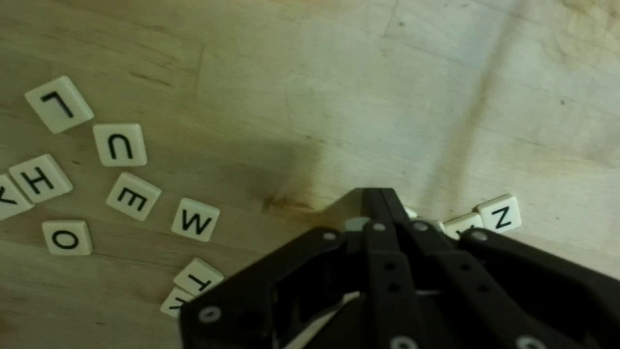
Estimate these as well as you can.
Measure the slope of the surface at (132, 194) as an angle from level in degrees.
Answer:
1°
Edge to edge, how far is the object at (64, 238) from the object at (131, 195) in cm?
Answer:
1.7 centimeters
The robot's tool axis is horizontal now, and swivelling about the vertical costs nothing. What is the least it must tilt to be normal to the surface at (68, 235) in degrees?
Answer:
88°
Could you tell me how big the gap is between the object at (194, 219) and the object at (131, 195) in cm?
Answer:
1.0 centimeters
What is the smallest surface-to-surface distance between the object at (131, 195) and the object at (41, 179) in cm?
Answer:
1.5 centimeters
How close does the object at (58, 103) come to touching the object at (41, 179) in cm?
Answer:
1.3 centimeters
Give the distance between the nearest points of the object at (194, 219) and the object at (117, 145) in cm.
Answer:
2.3 centimeters
